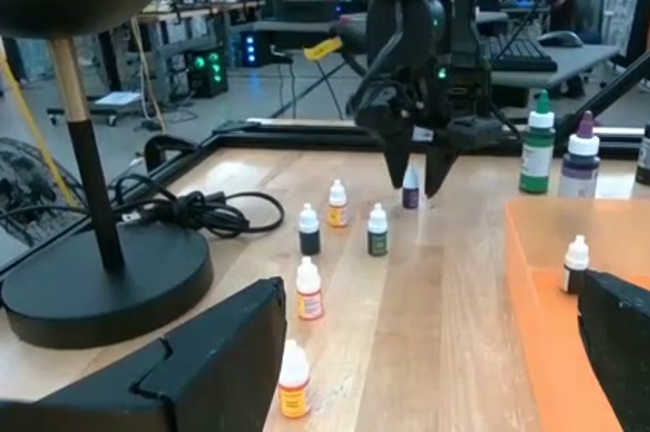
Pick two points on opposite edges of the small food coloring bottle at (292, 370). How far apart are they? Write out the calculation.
Physical size ≈ 4.6 cm
Endpoints: (292, 340), (294, 418)
Size in the image = √((294 − 292)² + (418 − 340)²) = 78 px
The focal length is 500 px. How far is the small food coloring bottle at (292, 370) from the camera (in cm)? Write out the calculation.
Distance = focal length × physical size ÷ size in the image = 500 × 4.6 ÷ 78 = 29.5 cm
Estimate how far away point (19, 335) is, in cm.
35.6
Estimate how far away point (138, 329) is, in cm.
36.0
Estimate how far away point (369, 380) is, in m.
0.322
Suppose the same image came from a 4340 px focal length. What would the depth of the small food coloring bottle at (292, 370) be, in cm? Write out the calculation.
Distance = focal length × physical size ÷ size in the image = 4340 × 4.6 ÷ 78 = 255.9 cm
